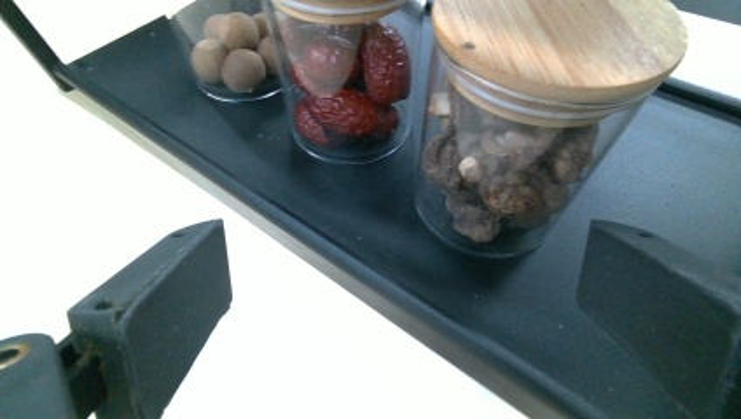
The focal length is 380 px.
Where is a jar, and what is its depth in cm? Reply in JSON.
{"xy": [346, 41], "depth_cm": 14.4}
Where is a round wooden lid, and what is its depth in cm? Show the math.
Location: (575, 51)
Edges: (444, 51), (684, 51)
Span in pixels = 684 - 444 = 240 px
Physical span ≈ 5.9 cm
Depth = focal length × physical span / span in pixels = 380 × 5.9 / 240 = 9.3 cm
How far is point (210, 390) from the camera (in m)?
0.136
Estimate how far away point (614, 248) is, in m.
0.082
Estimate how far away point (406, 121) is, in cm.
18.9
